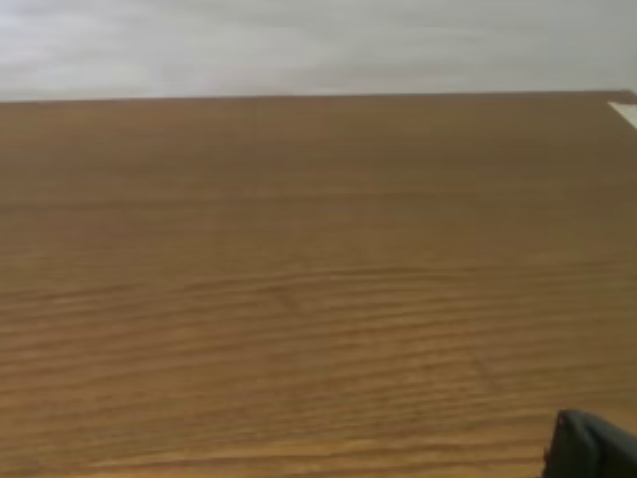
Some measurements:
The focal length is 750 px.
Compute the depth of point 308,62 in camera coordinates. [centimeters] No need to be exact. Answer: It's 66 cm away.
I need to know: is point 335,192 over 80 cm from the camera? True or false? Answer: False.
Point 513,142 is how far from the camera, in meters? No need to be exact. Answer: 0.64 m or so.
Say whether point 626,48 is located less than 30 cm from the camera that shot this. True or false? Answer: False.
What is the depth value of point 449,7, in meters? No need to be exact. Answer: Looks like 0.67 m.
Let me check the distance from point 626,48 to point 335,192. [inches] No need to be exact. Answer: Looks like 15 in.
